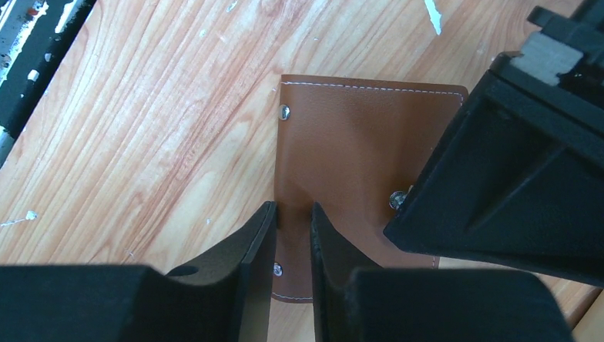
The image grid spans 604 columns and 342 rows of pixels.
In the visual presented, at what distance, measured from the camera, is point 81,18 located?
0.13m

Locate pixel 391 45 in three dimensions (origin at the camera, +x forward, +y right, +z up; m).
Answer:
(0.148, 0.041, 0.057)

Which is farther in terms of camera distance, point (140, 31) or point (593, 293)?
point (593, 293)

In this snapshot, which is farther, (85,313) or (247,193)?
(247,193)

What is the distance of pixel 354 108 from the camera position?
14.6 centimetres

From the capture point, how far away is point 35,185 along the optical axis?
14.5cm

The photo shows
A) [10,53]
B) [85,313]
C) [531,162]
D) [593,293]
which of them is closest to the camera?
[85,313]

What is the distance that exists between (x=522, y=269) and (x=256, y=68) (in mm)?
123

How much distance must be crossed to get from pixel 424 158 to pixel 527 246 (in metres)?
0.06

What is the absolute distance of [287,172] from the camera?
152 mm

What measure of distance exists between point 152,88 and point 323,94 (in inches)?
2.88

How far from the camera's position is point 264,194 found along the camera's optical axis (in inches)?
6.21

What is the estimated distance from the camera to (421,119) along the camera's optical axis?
0.15m

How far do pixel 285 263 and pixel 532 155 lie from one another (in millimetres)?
113

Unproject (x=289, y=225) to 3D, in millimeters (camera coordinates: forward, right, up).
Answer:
(158, -6, -26)

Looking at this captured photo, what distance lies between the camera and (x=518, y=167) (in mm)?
93

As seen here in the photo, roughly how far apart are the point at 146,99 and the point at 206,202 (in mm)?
52

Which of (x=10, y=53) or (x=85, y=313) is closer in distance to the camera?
(x=85, y=313)

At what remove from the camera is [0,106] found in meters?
0.14

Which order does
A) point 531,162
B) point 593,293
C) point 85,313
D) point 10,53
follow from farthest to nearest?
point 593,293 → point 10,53 → point 531,162 → point 85,313

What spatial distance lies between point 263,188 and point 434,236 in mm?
78

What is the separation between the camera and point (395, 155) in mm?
152

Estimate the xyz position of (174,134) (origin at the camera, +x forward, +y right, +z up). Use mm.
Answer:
(146, -56, 16)
